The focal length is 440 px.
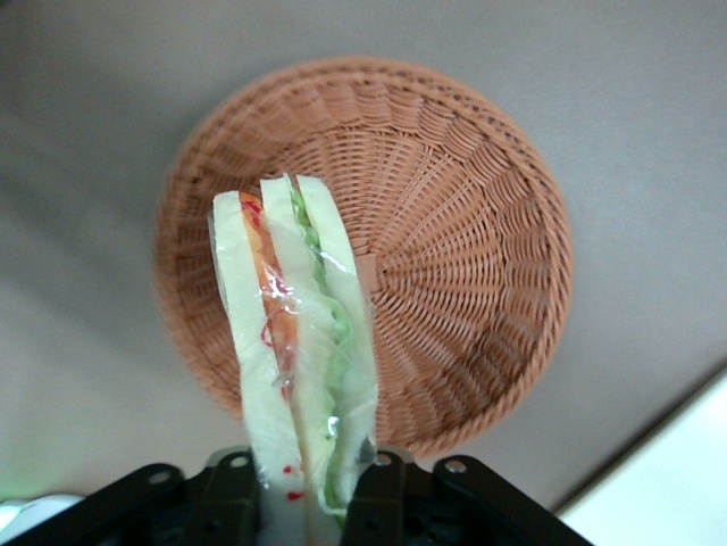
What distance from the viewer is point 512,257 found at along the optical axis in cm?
32.6

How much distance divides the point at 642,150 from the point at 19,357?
0.566m

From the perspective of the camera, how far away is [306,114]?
0.298 m

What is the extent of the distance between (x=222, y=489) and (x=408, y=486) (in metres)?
0.045

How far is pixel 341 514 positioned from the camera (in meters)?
0.109

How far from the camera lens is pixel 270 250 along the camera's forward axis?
123 mm

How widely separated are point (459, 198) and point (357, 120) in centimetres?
9.3

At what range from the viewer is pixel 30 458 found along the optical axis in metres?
0.457

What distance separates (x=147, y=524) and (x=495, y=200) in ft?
0.925

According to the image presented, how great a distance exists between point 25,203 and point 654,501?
2.001 feet

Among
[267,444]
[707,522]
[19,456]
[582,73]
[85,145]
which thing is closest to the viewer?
[267,444]

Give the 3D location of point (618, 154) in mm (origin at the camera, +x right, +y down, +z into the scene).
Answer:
(181, -89, 314)

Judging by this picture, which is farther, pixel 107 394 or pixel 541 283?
pixel 107 394

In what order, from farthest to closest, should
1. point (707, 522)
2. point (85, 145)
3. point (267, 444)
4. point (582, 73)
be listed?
point (707, 522) → point (85, 145) → point (582, 73) → point (267, 444)

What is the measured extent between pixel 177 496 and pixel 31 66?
0.378 m

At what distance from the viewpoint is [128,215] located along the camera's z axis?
36.6 centimetres

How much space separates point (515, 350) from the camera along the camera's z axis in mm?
325

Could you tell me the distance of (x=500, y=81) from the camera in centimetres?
30.7

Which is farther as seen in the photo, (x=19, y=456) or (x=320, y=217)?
(x=19, y=456)

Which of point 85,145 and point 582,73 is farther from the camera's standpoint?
point 85,145

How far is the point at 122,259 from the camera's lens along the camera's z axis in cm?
37.9

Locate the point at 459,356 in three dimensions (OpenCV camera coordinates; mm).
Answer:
(76, 64, 361)

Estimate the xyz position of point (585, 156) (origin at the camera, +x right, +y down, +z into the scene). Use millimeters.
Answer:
(158, -88, 317)
